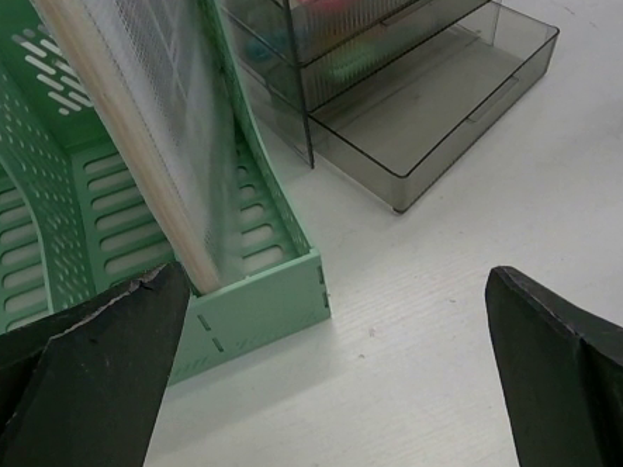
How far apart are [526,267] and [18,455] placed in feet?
1.31

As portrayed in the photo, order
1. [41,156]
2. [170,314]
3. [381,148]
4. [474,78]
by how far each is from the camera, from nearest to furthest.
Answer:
1. [170,314]
2. [41,156]
3. [381,148]
4. [474,78]

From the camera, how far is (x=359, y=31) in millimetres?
434

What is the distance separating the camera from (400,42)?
0.48 metres

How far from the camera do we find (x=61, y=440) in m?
0.09

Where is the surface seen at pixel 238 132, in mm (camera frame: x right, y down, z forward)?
(-67, -93, 516)

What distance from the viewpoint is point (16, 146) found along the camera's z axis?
39.5 centimetres

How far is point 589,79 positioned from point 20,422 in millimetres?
580

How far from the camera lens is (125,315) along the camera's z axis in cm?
11.8

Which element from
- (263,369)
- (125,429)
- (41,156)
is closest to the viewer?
(125,429)

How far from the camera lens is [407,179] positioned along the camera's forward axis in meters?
0.43

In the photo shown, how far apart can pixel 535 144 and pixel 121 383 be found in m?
0.46

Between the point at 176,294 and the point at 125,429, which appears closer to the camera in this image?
the point at 125,429

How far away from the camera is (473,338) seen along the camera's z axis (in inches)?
15.57

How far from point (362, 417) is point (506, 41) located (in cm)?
40.9

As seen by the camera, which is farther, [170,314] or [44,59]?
[44,59]

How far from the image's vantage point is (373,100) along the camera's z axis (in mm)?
513

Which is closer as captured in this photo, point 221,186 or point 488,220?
point 221,186

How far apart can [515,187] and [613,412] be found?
41.8 centimetres

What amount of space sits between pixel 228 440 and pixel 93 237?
0.21m

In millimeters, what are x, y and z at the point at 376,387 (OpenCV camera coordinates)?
(45, 107, 385)

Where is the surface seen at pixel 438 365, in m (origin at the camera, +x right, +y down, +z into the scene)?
(0.090, 0.093, 0.388)

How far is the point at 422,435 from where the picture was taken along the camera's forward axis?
1.192 ft
